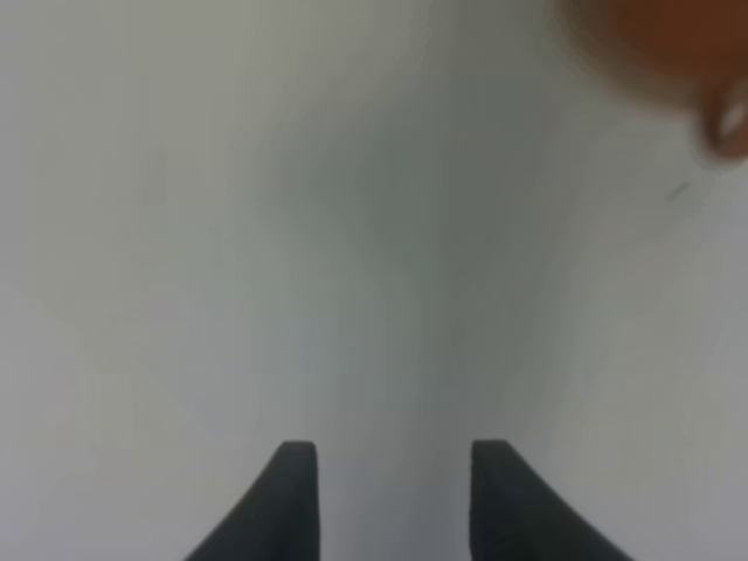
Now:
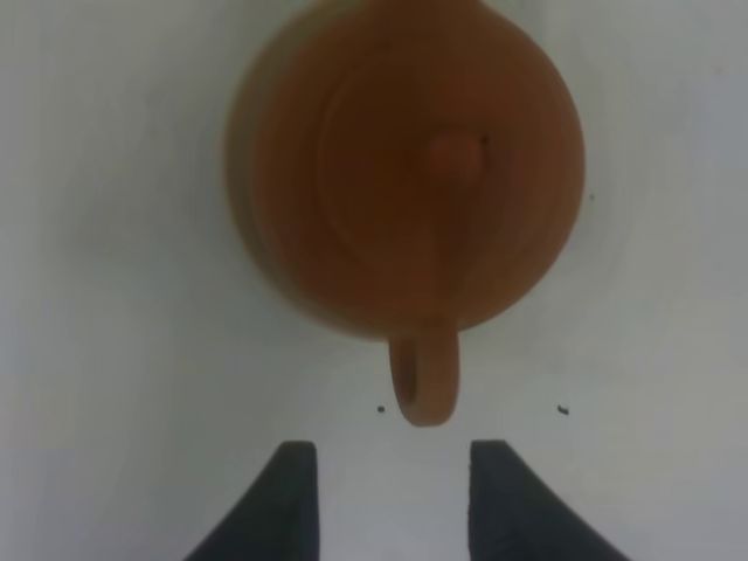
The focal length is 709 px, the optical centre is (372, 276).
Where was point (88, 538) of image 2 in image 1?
[409, 299]
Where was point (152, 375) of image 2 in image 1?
[452, 172]
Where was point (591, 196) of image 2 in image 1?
out of view
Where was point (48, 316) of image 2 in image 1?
[375, 129]
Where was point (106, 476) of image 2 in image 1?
[421, 251]
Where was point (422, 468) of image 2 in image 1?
[684, 242]
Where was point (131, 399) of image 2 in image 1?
[437, 191]
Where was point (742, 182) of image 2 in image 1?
out of view
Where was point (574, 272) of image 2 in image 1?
out of view
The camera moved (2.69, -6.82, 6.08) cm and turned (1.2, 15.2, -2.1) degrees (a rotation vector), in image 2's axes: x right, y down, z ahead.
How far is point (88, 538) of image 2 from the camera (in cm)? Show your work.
Same point in image 1: (409, 299)
Lens distortion: small
Without the rotation = (409, 299) rotated by (-1.2, -15.2, 2.1) degrees = (217, 312)
Shift in y = 312 - 538 = -226 px
Pixels from centre = 312 - 276 = 36 px
Depth = (focal length × move down - pixels from centre × move ahead) / shift = (709 × (-6.82) - 36 × 6.08) / (-226) = (-4835.38 - 218.88) / (-226) = -5054.26 / (-226) = 22.4 cm
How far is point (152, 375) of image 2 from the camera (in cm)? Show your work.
Same point in image 1: (452, 172)
Lens distortion: small
Without the rotation = (452, 172) rotated by (-1.2, -15.2, 2.1) degrees = (266, 186)
Shift in y = 186 - 375 = -189 px
Pixels from centre = 186 - 276 = -90 px
Depth = (focal length × move down - pixels from centre × move ahead) / shift = (709 × (-6.82) - (-90) × 6.08) / (-189) = (-4835.38 - (-547.2)) / (-189) = -4288.18 / (-189) = 22.7 cm
